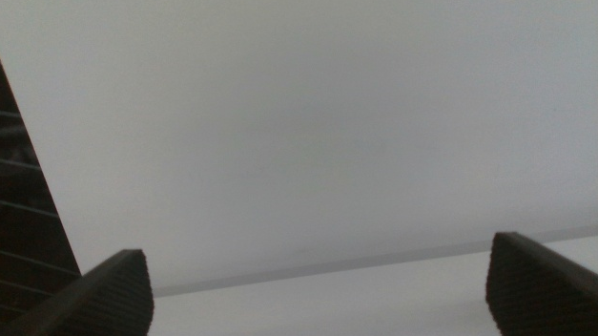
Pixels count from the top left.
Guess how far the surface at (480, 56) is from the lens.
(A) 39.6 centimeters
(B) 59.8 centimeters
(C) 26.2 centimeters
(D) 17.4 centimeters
(B)
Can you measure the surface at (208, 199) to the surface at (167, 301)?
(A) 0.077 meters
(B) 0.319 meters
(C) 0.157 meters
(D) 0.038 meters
(C)
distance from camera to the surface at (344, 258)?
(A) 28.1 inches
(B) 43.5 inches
(A)
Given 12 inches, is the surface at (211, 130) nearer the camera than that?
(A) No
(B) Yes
(A)
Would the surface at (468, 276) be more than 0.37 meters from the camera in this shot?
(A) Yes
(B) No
(A)
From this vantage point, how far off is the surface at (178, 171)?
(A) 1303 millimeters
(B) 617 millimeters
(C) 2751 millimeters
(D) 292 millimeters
(B)
